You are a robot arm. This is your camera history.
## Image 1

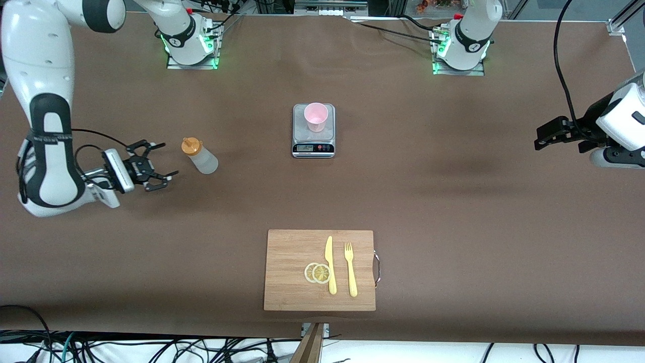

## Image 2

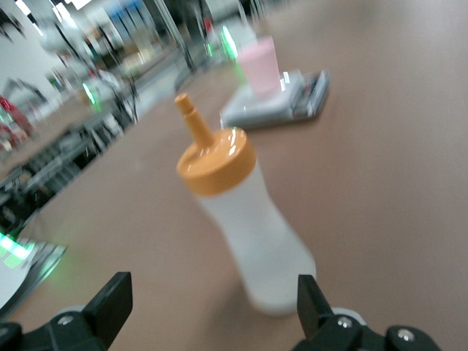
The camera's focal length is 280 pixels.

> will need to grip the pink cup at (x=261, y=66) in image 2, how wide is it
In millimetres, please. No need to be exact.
Approximately 65 mm.
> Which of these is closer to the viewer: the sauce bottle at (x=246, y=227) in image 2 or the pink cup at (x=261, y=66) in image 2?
The sauce bottle is in front.
